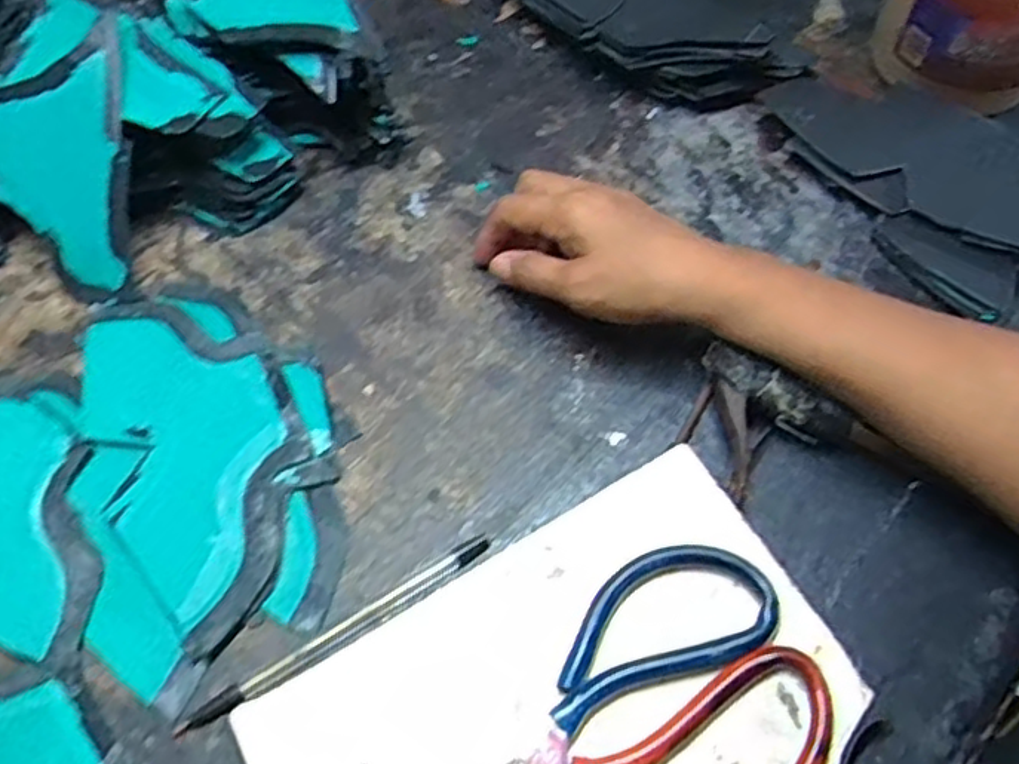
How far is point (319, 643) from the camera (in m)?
0.361
